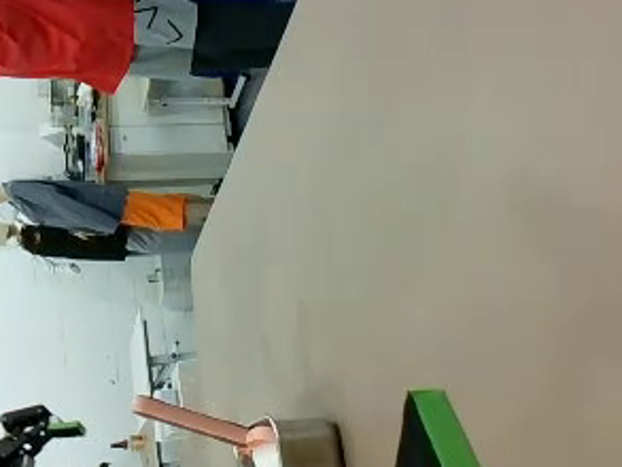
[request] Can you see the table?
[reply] Yes.
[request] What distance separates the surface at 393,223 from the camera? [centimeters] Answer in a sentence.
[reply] From where the picture was taken, the surface at 393,223 is about 51.5 centimetres away.
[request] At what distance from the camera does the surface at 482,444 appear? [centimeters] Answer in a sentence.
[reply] The estimated depth of the surface at 482,444 from the camera is 40.9 centimetres.
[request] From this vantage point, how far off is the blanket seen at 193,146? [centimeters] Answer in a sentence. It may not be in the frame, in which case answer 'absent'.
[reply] absent
